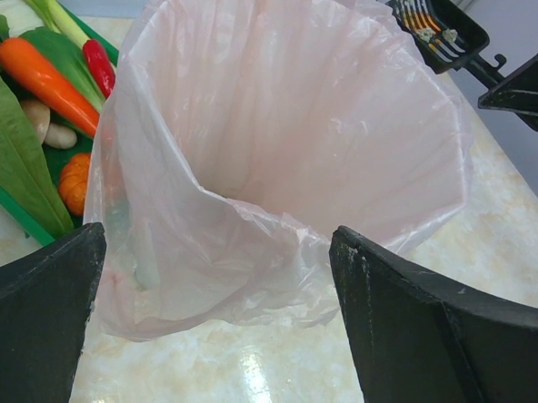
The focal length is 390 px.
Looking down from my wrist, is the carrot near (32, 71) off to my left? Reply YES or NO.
YES

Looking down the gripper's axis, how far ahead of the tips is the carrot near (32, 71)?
Measured along the approach axis, the fingertips are short of the carrot near (32, 71) by 28.7 centimeters.

